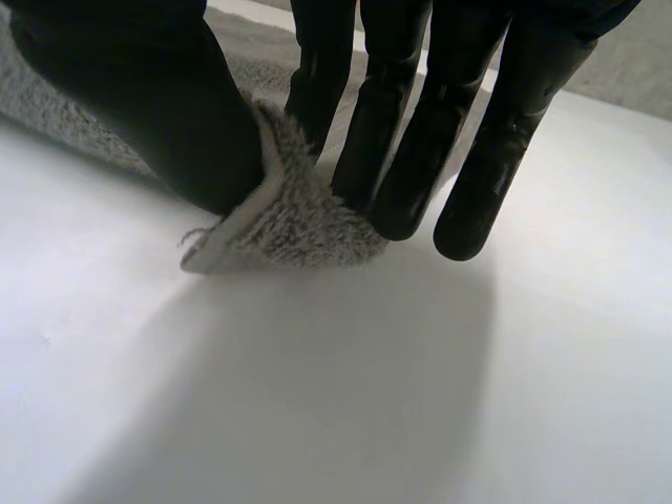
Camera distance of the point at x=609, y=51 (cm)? About 55.5 centimetres
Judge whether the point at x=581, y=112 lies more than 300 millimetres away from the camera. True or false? True
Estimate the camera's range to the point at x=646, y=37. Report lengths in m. About 0.536 metres
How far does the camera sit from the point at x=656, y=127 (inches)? About 20.6 inches
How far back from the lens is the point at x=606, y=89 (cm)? About 57.8 centimetres
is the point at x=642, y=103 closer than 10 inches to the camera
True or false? False
